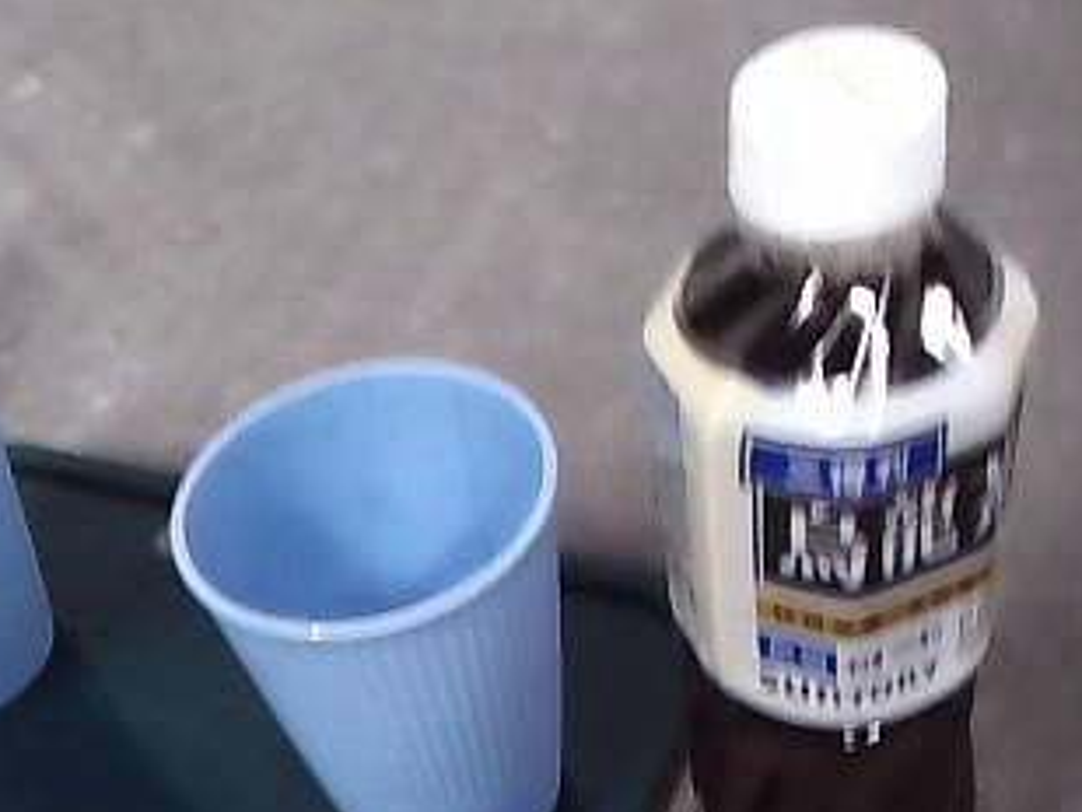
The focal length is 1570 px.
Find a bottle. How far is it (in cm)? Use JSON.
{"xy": [835, 344], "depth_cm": 23.6}
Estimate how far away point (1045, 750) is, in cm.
38.3
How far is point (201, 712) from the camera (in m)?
0.43
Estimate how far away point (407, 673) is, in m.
0.32
